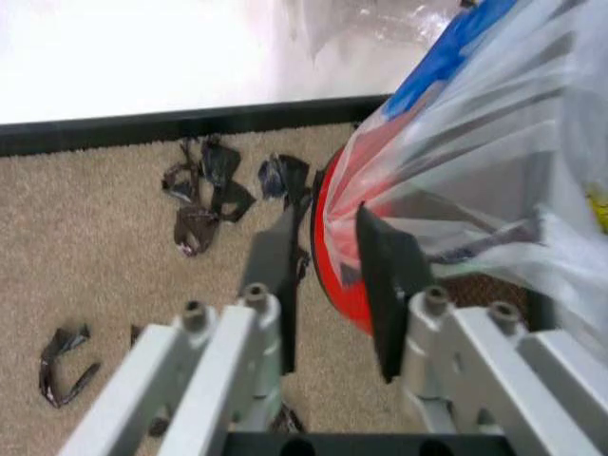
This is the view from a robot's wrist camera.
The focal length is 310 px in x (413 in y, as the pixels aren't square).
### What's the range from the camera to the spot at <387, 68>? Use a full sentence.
Looking through the camera, the spot at <387, 68> is about 528 millimeters away.

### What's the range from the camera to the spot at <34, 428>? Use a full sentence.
Looking through the camera, the spot at <34, 428> is about 380 millimeters away.

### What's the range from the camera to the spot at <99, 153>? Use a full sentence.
Looking through the camera, the spot at <99, 153> is about 491 millimeters away.

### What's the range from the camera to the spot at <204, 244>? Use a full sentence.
Looking through the camera, the spot at <204, 244> is about 488 millimeters away.

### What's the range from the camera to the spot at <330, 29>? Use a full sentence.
Looking through the camera, the spot at <330, 29> is about 390 millimeters away.

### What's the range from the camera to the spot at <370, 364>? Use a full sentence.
Looking through the camera, the spot at <370, 364> is about 496 millimeters away.

